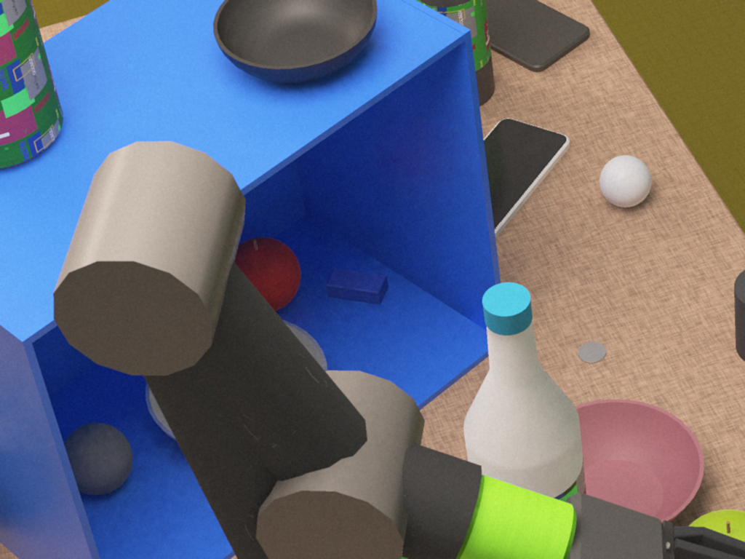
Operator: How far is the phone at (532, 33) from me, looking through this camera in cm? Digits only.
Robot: 213
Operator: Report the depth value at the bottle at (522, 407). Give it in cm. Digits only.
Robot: 150
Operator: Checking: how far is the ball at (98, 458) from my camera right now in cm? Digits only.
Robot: 175
